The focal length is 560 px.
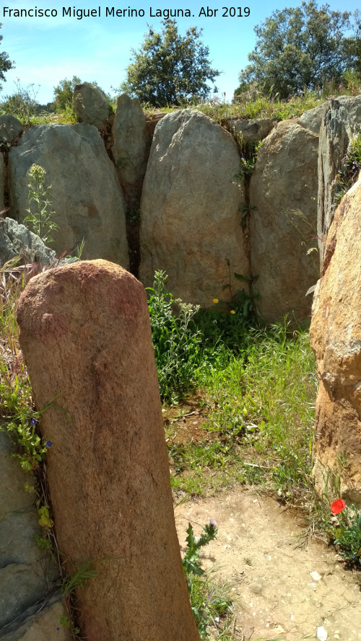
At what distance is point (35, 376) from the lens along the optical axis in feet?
5.98

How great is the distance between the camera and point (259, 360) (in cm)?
537

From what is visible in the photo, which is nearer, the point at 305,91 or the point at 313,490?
the point at 313,490

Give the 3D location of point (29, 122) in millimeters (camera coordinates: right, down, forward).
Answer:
(-1877, -2464, 7008)

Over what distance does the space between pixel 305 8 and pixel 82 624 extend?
69.9 ft

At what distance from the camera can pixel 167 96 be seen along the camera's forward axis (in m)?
14.3

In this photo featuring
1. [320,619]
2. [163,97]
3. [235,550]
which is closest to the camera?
[320,619]

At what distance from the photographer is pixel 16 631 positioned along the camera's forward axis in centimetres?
165

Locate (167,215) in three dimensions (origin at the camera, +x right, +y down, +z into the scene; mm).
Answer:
(-157, -1233, 6652)

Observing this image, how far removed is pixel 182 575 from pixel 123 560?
318 millimetres

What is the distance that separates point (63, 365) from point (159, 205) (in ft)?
17.0

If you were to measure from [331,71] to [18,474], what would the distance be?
19007mm

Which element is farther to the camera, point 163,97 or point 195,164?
point 163,97

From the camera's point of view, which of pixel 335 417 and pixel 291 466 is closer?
pixel 335 417

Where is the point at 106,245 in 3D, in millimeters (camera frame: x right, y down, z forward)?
(-900, -914, 6871)

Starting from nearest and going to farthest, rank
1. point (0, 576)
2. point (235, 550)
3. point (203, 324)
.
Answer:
point (0, 576) < point (235, 550) < point (203, 324)

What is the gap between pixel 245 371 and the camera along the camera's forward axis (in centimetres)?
525

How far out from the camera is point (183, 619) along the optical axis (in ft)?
6.47

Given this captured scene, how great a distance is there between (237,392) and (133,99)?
161 inches

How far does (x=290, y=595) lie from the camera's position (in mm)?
3068

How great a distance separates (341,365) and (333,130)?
1891 mm

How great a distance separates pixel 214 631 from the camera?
277cm

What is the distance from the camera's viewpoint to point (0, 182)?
6.51 metres
